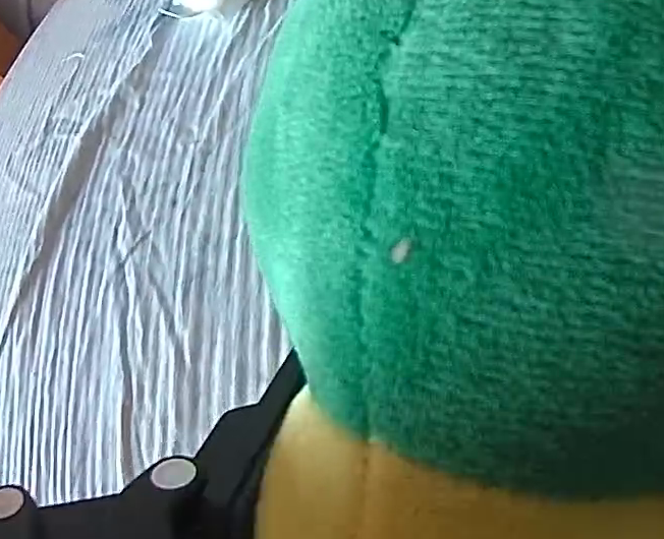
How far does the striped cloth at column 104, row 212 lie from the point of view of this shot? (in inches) 13.4 in
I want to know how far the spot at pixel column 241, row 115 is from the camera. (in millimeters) 310 mm
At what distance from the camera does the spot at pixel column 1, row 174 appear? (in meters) 0.444 m
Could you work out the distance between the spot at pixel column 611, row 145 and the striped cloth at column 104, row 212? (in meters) 0.327 m
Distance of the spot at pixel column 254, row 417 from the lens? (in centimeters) 9.6 cm
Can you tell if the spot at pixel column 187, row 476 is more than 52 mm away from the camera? yep
